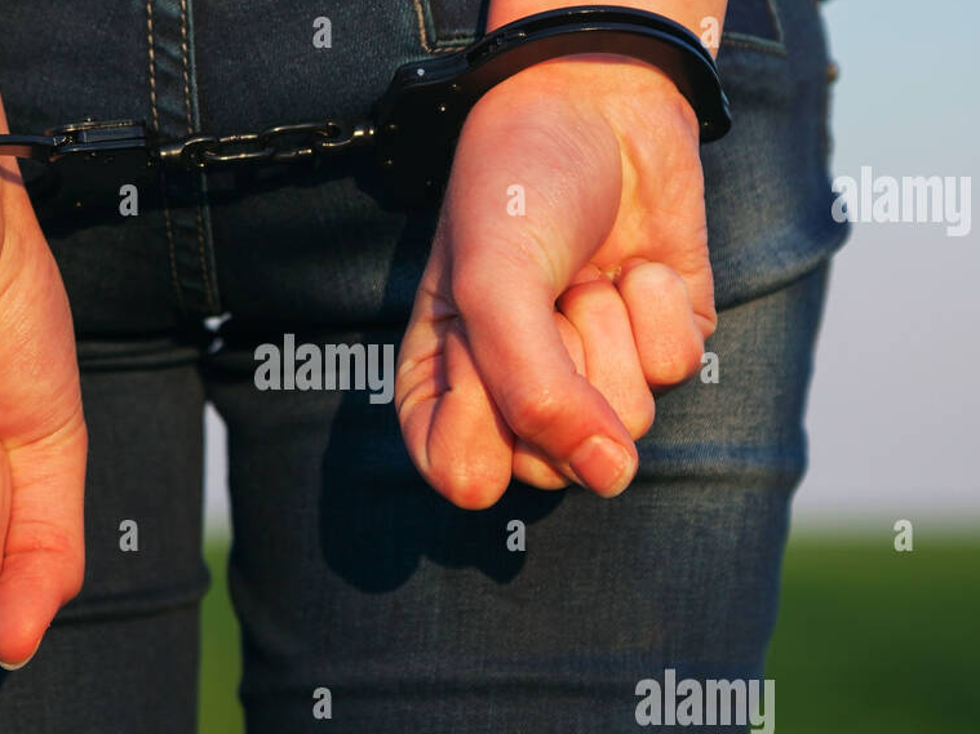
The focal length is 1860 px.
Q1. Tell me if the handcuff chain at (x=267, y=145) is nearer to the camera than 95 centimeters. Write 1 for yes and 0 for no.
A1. 1

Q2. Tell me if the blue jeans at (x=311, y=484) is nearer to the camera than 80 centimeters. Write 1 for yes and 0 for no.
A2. 1

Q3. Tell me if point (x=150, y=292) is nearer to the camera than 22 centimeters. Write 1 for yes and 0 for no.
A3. 0

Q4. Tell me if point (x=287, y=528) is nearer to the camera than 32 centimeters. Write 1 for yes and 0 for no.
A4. 0

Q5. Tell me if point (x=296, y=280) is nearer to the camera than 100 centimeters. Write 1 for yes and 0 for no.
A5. 1

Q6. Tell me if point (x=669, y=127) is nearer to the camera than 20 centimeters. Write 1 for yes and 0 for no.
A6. 0

